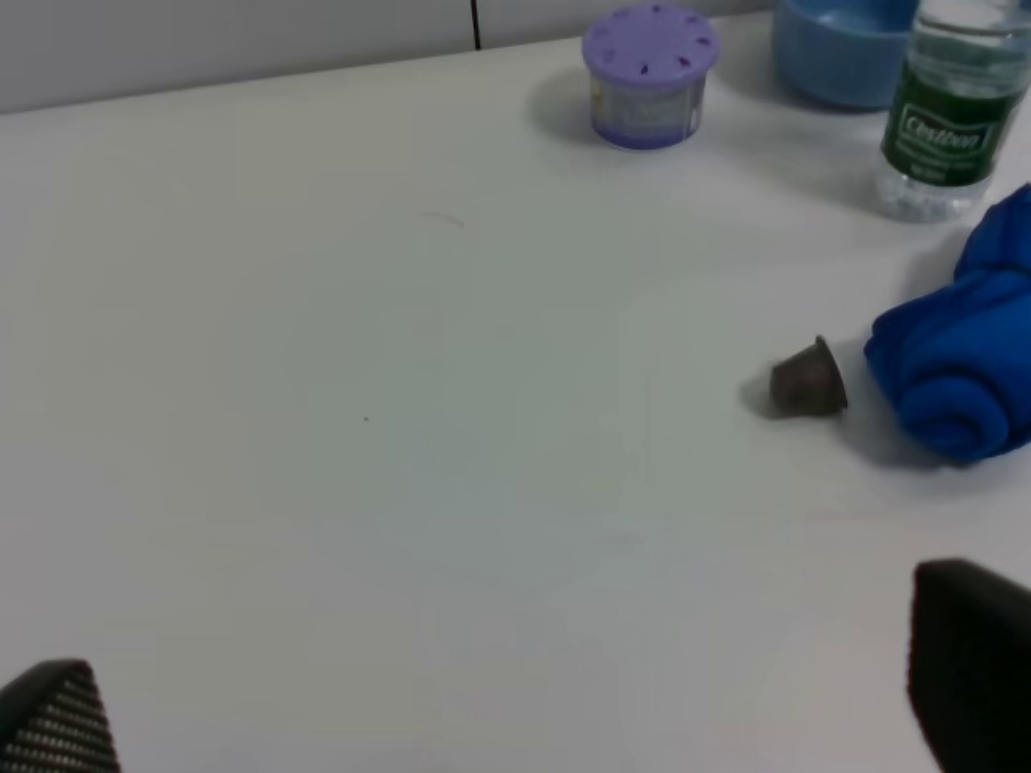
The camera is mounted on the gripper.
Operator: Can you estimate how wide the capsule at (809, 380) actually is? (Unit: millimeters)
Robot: ~33 millimeters.
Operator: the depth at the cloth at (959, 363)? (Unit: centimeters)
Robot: ~40.4 centimeters.
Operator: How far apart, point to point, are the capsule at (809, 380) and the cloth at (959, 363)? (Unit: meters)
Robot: ~0.061 meters.
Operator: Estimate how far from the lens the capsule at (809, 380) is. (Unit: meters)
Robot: ~0.438 meters.
